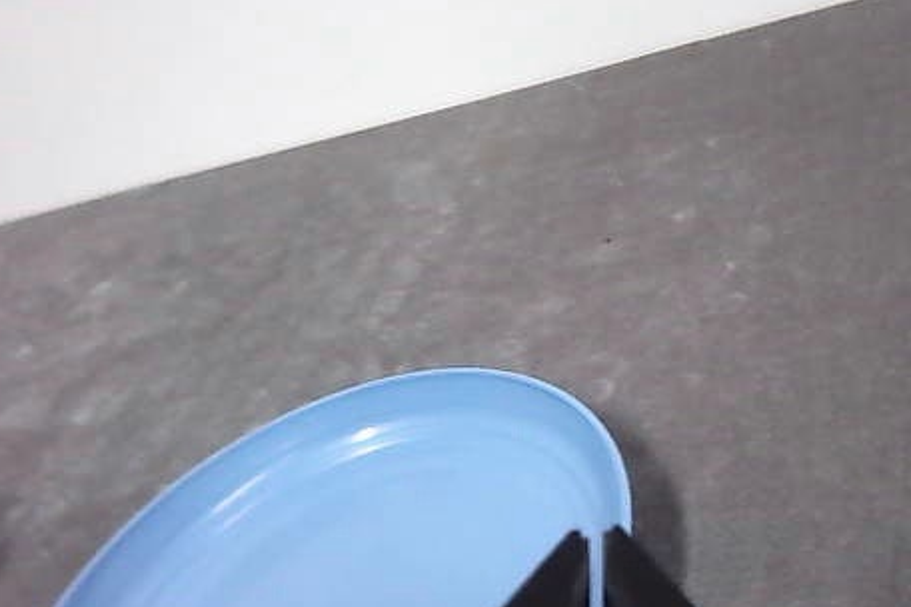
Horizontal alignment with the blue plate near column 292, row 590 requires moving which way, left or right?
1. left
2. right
1.

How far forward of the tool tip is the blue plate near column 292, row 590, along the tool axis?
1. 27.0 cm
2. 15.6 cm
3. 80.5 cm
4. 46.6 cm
2.

